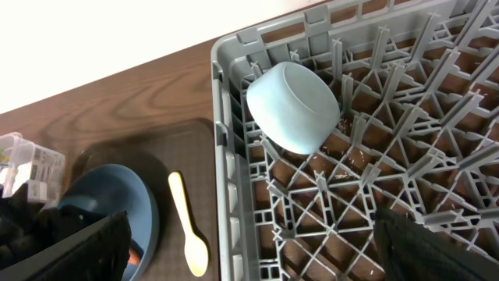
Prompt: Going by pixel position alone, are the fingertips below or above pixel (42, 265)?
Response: In the image, the fingertips are above pixel (42, 265).

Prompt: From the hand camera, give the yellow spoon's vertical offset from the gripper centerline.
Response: Move 21.7 cm down.

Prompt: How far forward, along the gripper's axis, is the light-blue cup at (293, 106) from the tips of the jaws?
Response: Looks like 20.1 cm.

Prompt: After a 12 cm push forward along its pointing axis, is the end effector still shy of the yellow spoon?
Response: Yes

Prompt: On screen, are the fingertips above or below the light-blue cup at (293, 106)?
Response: In the image, the fingertips are below the light-blue cup at (293, 106).

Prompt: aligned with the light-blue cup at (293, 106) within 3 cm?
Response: No

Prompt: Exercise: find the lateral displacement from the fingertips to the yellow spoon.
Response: I'd say 7.4 cm to the left.

